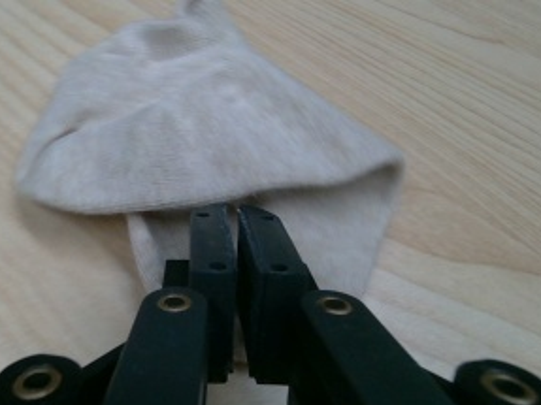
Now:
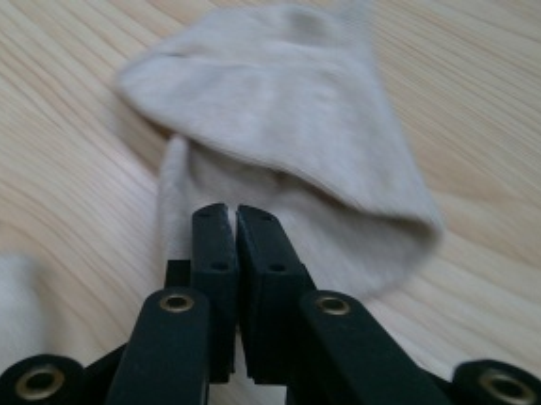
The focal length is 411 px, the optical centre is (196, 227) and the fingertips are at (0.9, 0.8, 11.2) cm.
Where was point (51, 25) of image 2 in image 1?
out of view
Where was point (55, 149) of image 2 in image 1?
out of view
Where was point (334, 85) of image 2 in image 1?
[231, 81]
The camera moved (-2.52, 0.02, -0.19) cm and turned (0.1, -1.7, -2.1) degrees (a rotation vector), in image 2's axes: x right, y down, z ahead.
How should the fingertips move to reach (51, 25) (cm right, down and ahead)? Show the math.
In image 1: out of view, so can't triangulate
Depth: about 15.2 cm
Right of the camera = (x - centre x) * depth / focal length = (51 - 196) * 15.2 / 411 = -5.4 cm
Down from the camera = (y - centre y) * depth / focal length = (25 - 227) * 15.2 / 411 = -7.5 cm
Offset = (right, down, depth) - fingertips = (-5.4, -7.5, 15.2) - (0.9, 0.8, 11.2) = (-6.3, -8.3, 4.0) cm
Would the fingertips close on that exact spot? no
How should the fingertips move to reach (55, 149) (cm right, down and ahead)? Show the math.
In image 1: out of view, so can't triangulate
Depth: about 12.8 cm
Right of the camera = (x - centre x) * depth / focal length = (55 - 196) * 12.8 / 411 = -4.4 cm
Down from the camera = (y - centre y) * depth / focal length = (149 - 227) * 12.8 / 411 = -2.4 cm
Offset = (right, down, depth) - fingertips = (-4.4, -2.4, 12.8) - (0.9, 0.8, 11.2) = (-5.3, -3.2, 1.6) cm
Would the fingertips close on that exact spot? no
